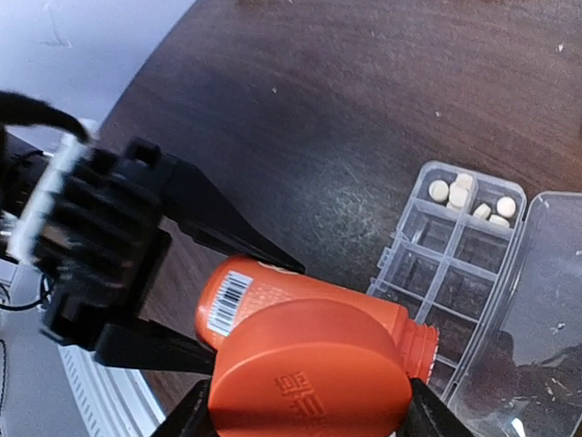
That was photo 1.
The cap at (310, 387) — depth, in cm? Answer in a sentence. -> The distance between the lens and the cap at (310, 387) is 7.4cm.
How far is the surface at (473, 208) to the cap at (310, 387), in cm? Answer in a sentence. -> Between the surface at (473, 208) and the cap at (310, 387), the distance is 16.0cm.
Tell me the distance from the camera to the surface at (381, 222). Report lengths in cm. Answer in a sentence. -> From where the picture was taken, the surface at (381, 222) is about 21.8cm away.
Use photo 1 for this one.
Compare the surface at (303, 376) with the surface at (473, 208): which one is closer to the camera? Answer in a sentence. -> Of the two, the surface at (303, 376) and the surface at (473, 208), the one nearest the camera is the surface at (303, 376).
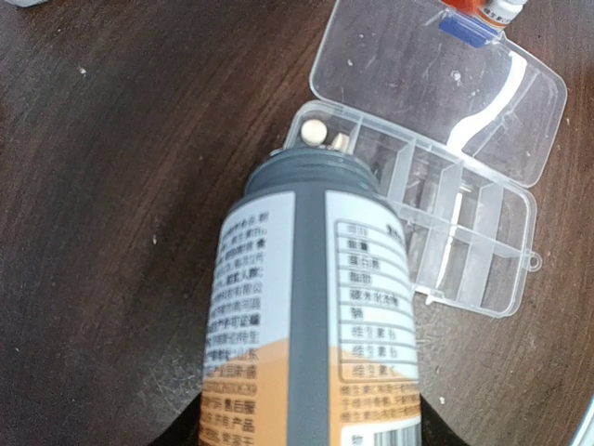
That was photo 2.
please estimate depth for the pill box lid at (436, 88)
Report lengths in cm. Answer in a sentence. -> The camera is separated from the pill box lid at (436, 88) by 15.0cm.
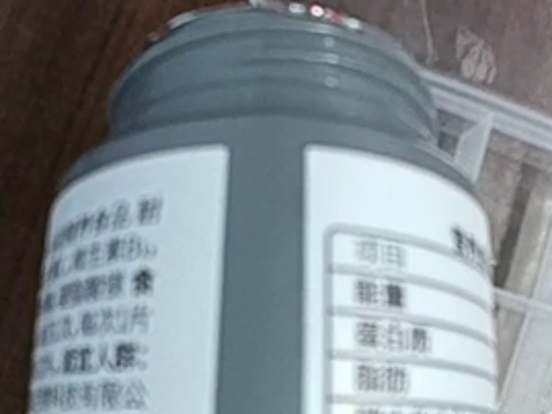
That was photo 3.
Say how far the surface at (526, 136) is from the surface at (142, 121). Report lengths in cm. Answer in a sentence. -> As the crow flies, the surface at (526, 136) to the surface at (142, 121) is 9.1cm.
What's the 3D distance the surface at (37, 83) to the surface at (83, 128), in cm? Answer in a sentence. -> The 3D distance between the surface at (37, 83) and the surface at (83, 128) comes to 1.5cm.
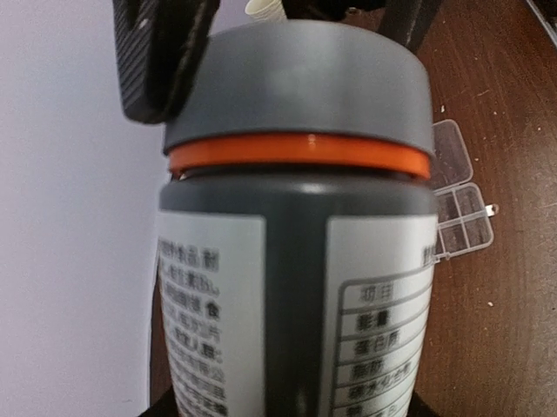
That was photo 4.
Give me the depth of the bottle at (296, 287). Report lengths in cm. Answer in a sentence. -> Seen from the camera, the bottle at (296, 287) lies at a depth of 4.4cm.
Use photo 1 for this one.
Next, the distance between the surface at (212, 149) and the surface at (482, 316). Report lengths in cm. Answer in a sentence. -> The segment joining the surface at (212, 149) and the surface at (482, 316) has a length of 27.7cm.
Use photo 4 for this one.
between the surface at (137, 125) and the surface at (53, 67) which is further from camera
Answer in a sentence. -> Measured from the camera, the farther of the surface at (137, 125) and the surface at (53, 67) is the surface at (137, 125).
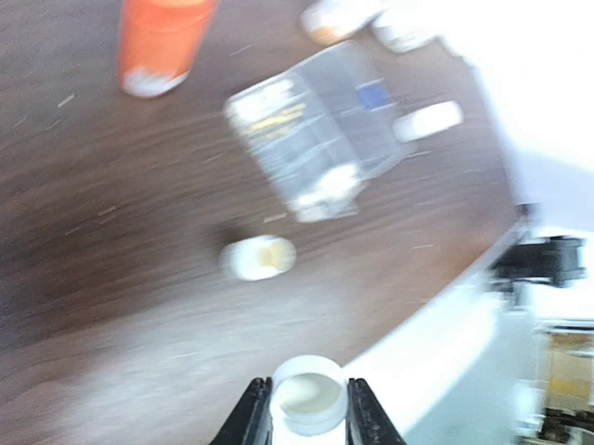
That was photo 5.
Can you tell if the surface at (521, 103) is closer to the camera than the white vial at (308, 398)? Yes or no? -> no
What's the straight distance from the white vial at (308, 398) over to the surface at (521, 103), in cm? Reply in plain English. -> Straight-line distance, the white vial at (308, 398) to the surface at (521, 103): 76.8cm.
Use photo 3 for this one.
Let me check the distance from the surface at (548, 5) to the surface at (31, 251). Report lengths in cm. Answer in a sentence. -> The Euclidean distance from the surface at (548, 5) to the surface at (31, 251) measures 12.7cm.
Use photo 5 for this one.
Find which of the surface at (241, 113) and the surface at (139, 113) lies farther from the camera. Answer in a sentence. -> Between the surface at (241, 113) and the surface at (139, 113), the one lying at greater depth is the surface at (241, 113).
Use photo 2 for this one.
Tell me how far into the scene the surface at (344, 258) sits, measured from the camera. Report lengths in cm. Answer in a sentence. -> In camera coordinates, the surface at (344, 258) has a depth of 6.0cm.
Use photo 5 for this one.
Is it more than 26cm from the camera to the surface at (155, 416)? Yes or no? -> no
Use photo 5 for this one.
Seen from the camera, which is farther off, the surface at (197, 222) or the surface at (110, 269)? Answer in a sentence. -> Looking at the surface at (197, 222) and the surface at (110, 269), the one further back is the surface at (197, 222).
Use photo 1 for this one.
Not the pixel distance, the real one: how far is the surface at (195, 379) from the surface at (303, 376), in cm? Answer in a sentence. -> The distance of the surface at (195, 379) from the surface at (303, 376) is about 21.7cm.
